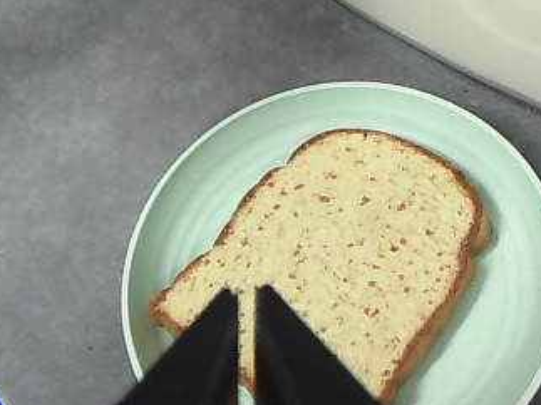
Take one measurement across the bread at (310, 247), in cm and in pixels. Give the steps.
Real span ≈ 11.3 cm
Edges: (243, 199), (434, 337)
Span in pixels = √((434 − 243)² + (337 − 199)²) = 236 px
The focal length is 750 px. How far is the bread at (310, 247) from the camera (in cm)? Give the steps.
Distance = focal length × real span ÷ span in pixels = 750 × 11.3 ÷ 236 = 35.9 cm
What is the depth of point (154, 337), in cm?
36.4
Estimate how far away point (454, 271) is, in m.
0.33
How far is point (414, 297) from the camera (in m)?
0.33
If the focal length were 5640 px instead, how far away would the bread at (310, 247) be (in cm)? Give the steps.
Distance = focal length × real span ÷ span in pixels = 5640 × 11.3 ÷ 236 = 270.1 cm
